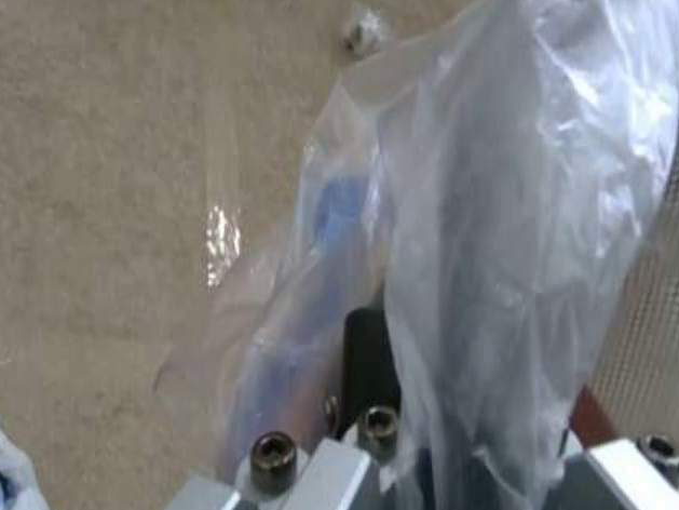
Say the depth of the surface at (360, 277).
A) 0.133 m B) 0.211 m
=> A)
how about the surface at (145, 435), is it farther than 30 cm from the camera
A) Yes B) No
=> A)
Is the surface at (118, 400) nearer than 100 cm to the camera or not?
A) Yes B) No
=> A)
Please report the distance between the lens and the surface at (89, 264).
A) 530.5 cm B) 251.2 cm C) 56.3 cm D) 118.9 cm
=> C)
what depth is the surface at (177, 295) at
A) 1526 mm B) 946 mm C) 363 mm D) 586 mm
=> D)
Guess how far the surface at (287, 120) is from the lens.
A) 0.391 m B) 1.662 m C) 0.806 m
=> C)
